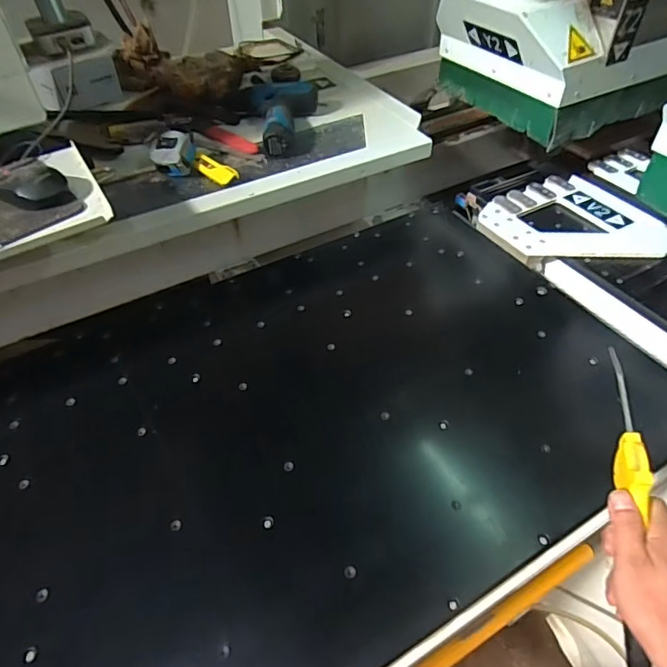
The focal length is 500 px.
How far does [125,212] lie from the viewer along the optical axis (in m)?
0.753

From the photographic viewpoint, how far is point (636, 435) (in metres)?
0.459

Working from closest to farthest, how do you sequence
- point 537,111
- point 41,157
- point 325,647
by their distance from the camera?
point 325,647 < point 41,157 < point 537,111

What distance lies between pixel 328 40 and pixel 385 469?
1.498 meters

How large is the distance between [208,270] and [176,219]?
1.312ft

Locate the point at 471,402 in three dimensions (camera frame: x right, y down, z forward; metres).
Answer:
(0.185, 0.093, 0.670)

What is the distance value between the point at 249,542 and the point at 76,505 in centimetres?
20.4

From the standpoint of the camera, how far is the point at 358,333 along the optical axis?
75.0 cm

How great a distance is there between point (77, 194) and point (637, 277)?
0.831m

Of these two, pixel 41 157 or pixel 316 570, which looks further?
pixel 41 157

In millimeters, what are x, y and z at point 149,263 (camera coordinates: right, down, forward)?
(-386, -147, 1048)

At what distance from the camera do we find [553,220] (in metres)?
0.937

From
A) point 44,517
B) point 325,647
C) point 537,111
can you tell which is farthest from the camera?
point 537,111

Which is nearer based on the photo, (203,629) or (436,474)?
(203,629)

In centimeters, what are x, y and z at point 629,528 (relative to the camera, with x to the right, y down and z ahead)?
(25.2, 16.7, 42.6)

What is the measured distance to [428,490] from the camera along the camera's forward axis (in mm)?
595

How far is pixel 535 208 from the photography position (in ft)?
3.103

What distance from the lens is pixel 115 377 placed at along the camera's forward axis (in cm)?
69.0

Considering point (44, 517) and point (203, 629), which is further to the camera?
point (44, 517)

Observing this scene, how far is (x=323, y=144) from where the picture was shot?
871 millimetres

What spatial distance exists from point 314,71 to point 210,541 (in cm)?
96.9

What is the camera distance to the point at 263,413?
65.8cm

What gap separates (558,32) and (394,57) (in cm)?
111.0
